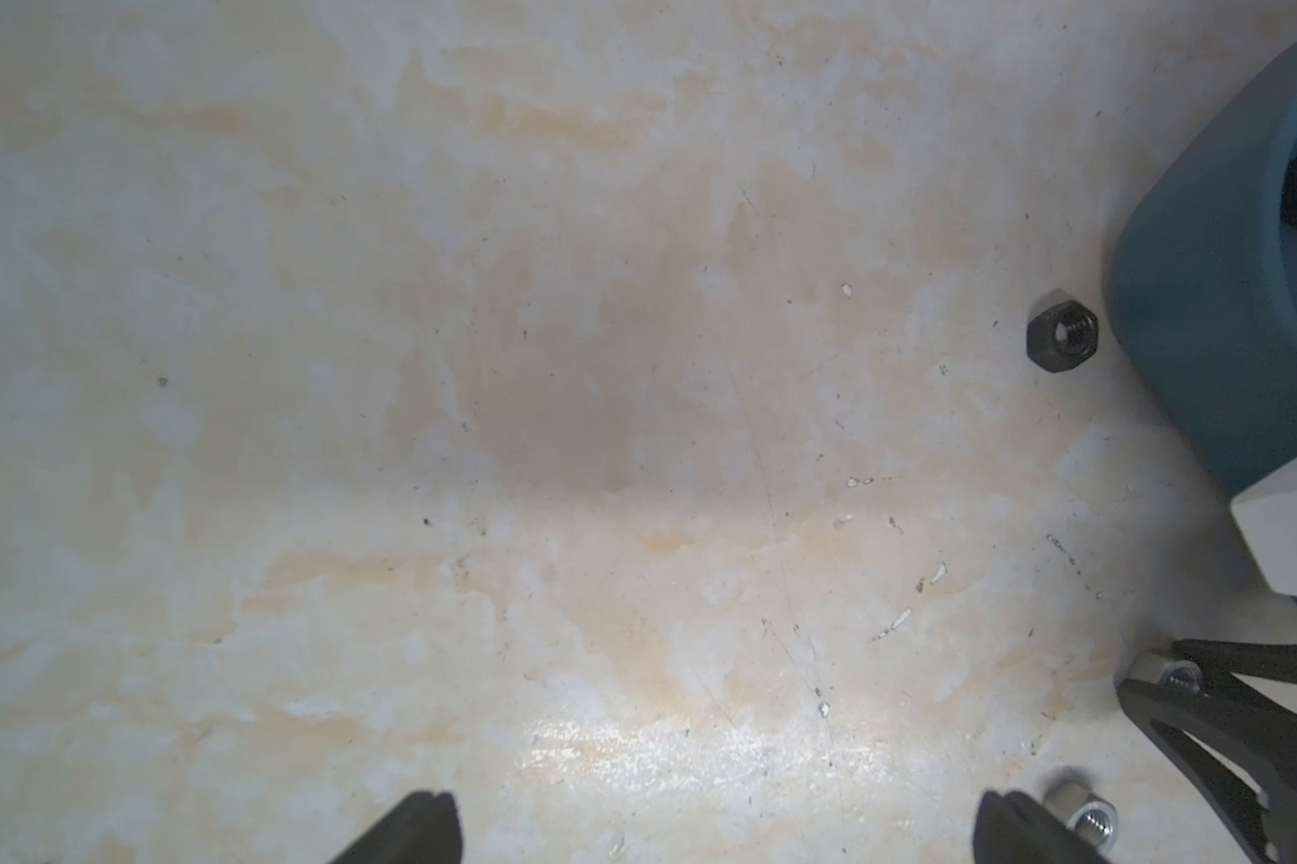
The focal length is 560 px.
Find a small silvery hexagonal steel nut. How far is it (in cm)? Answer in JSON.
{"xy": [1085, 813], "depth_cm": 21.4}
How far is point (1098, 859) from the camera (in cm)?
7.4
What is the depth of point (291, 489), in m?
0.17
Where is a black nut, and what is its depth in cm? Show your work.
Pixel: (1062, 331)
Edges: (1050, 307), (1074, 367)
Size in the image = √((1074 - 1050)² + (367 - 307)²) = 65 px
Actual size ≈ 2.2 cm
Depth = focal length · actual size / size in the image = 560 · 2.2 / 65 = 19.0 cm
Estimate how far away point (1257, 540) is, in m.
0.14
